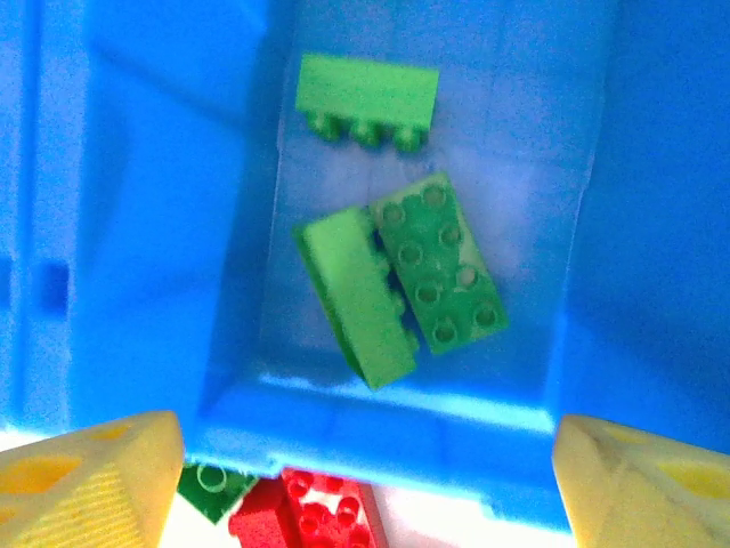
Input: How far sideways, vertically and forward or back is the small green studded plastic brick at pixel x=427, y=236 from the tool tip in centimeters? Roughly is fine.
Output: 2 cm to the right; 1 cm up; 8 cm forward
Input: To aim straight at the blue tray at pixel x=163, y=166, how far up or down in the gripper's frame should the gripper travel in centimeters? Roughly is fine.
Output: 5 cm up
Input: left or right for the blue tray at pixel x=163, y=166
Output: Left
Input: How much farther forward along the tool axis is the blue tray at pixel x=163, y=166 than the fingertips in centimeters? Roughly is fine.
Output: 4 cm
